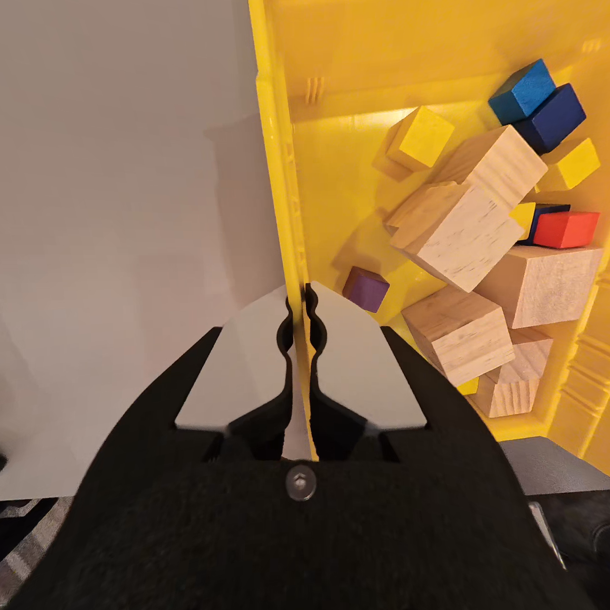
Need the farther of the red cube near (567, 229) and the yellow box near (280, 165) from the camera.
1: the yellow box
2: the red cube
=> 2
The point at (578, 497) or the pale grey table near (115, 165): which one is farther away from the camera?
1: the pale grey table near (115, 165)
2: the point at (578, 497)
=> 2
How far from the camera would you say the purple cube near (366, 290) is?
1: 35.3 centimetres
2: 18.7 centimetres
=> 2
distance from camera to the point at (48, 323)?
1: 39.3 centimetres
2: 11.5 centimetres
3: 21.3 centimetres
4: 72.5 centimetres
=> 3
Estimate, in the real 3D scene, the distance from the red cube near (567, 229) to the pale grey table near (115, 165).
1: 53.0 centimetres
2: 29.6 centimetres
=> 2
